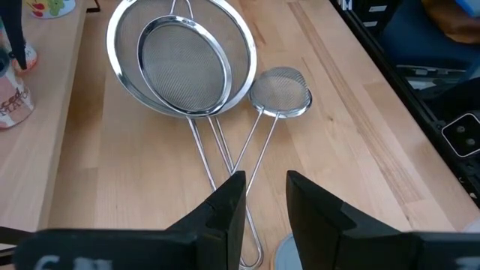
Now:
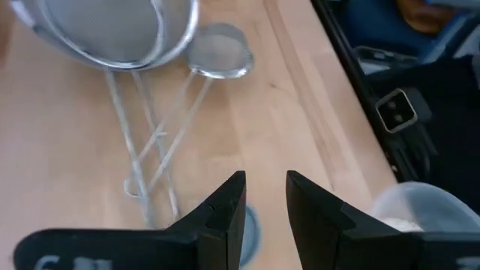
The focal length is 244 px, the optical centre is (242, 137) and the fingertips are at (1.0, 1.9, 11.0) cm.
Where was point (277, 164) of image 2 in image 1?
[345, 195]
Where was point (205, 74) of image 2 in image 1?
[271, 114]
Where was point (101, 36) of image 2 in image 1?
[181, 89]
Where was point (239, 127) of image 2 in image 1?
[305, 161]
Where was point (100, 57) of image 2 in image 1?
[182, 108]
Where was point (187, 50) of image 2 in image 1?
[251, 94]
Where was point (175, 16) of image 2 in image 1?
[237, 64]
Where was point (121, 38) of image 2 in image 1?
[196, 89]
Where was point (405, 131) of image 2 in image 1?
out of view
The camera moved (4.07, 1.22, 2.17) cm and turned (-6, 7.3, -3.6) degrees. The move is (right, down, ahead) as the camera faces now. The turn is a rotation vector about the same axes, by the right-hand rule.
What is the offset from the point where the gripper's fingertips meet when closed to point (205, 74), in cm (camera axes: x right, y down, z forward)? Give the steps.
Match in image 1: (271, 114)
Lens distortion: small
With the camera's turn undone = (271, 114) rotated by (6, -7.3, 3.6) degrees = (242, 89)
Shift in x = 242 − 205 = 37 px
Pixels from centre = 242 − 242 = 0 px
Depth = (focal length × move right − pixels from centre × move ahead) ÷ shift = (244 × 4.07 − 0 × 2.17) ÷ 37 = (993.08 − 0) ÷ 37 = 993.08 ÷ 37 = 26.8 cm
Right of the camera = (x − centre x) × depth ÷ focal length = (205 − 242) × 26.8 ÷ 244 = -4.1 cm
Down from the camera = (y − centre y) × depth ÷ focal length = (74 − 137) × 26.8 ÷ 244 = -6.9 cm
From the fingertips = (right, down, depth) − fingertips = (-4.1, -6.9, 26.8) − (1.0, 1.9, 11.0) = (-5.1, -8.8, 15.8) cm
Would the fingertips close on that exact spot? no
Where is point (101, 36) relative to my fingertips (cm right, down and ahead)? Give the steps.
Match in image 1: (181, 89)
Lens distortion: small
With the camera's turn undone = (181, 89) rotated by (6, -7.3, 3.6) degrees = (149, 54)
Shift in x = 149 − 101 = 48 px
Pixels from centre = 149 − 242 = -93 px
Depth = (focal length × move right − pixels from centre × move ahead) ÷ shift = (244 × 4.07 − (-93) × 2.17) ÷ 48 = (993.08 − (-201.81)) ÷ 48 = 1194.89 ÷ 48 = 24.9 cm
Right of the camera ≈ -14.5 cm
Down from the camera ≈ -10.5 cm
From the fingertips = (right, down, depth) − fingertips = (-14.5, -10.5, 24.9) − (1.0, 1.9, 11.0) = (-15.5, -12.4, 13.9) cm
Would the fingertips close on that exact spot? no
